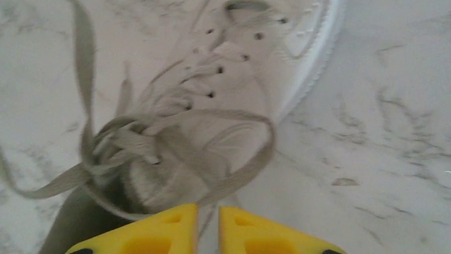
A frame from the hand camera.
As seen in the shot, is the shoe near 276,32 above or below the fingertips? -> above
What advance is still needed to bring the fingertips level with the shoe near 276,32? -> roughly 8.2 centimeters
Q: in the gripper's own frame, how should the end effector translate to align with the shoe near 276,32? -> right 3.3 centimeters, up 4.1 centimeters
